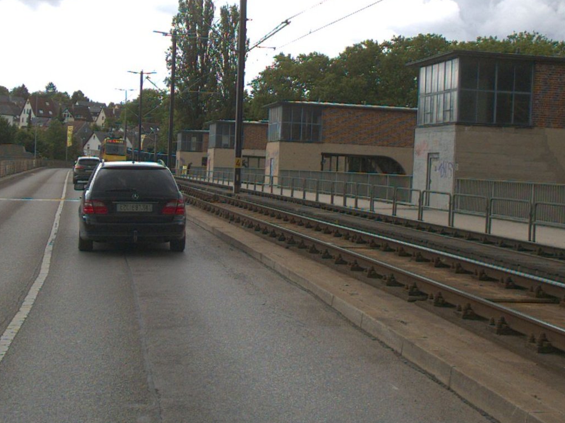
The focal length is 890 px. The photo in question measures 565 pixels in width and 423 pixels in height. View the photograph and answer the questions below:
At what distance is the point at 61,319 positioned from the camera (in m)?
8.56

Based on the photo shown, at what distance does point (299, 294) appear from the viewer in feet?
34.4

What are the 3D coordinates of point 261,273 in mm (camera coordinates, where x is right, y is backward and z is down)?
(-287, -12226, 800)

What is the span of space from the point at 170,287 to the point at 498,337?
429cm

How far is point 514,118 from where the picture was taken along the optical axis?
3453 cm

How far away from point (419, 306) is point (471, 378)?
12.1 feet

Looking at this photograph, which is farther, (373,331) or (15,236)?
(15,236)

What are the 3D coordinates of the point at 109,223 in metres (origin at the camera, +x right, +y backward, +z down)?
(-2.62, -13.42, 0.18)

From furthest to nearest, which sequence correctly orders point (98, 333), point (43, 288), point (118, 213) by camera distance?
point (118, 213), point (43, 288), point (98, 333)

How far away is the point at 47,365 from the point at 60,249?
27.0ft

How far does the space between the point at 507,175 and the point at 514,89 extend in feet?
9.57

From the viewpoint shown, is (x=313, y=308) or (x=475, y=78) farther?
(x=475, y=78)

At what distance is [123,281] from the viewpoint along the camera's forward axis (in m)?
11.4

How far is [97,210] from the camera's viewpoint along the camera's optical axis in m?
13.4

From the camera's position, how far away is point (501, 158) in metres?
32.8

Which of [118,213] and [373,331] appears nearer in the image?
[373,331]

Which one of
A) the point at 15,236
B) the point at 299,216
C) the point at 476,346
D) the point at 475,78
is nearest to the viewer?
the point at 476,346

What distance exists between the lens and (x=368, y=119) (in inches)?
2369

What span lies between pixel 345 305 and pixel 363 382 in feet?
9.11

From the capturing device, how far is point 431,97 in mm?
34971

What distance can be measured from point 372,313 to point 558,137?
2654cm

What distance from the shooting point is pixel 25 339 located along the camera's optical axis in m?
7.49

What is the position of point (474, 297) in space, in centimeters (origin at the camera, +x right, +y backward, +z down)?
(213, -1031, 91)
